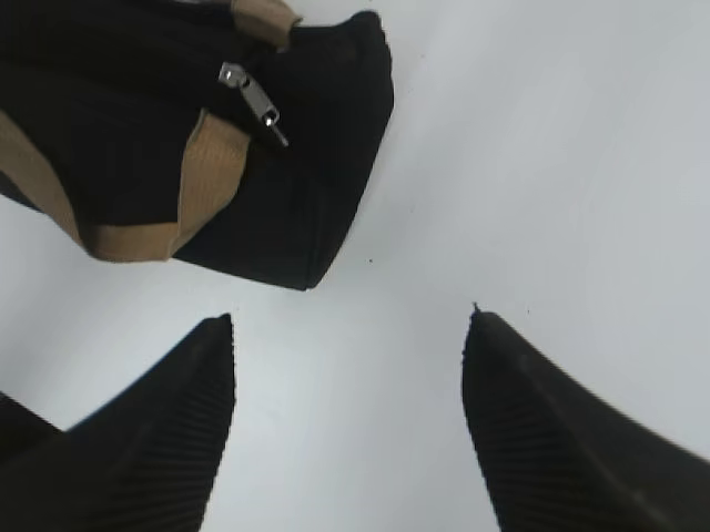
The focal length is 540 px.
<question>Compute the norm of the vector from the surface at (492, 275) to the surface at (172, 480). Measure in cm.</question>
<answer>35.6 centimeters.</answer>
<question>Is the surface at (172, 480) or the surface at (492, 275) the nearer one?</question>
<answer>The surface at (172, 480).</answer>
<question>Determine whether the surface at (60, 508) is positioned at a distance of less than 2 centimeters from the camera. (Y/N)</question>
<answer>N.</answer>
